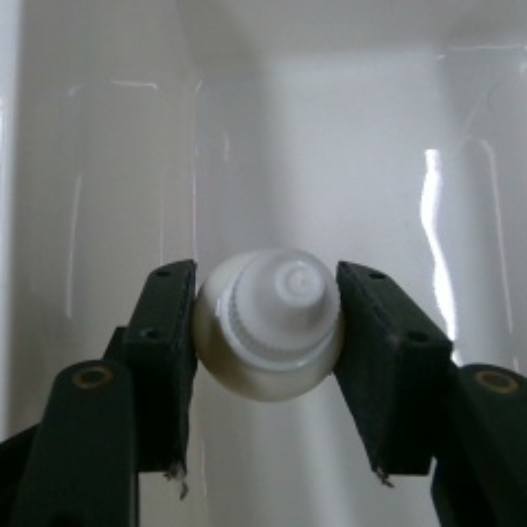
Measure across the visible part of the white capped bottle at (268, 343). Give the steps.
Actual size ≈ 2.8 cm
Edges: (268, 249), (268, 400)
Size in the image = 400 − 249 = 151 px
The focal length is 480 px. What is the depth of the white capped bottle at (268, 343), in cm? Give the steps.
Distance from the camera = focal length × actual size / size in the image = 480 × 2.8 / 151 = 8.9 cm
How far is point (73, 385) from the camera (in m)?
0.067
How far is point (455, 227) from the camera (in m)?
0.191
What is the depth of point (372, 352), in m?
0.080
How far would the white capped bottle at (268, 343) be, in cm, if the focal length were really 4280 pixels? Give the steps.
Distance from the camera = focal length × actual size / size in the image = 4280 × 2.8 / 151 = 79.4 cm
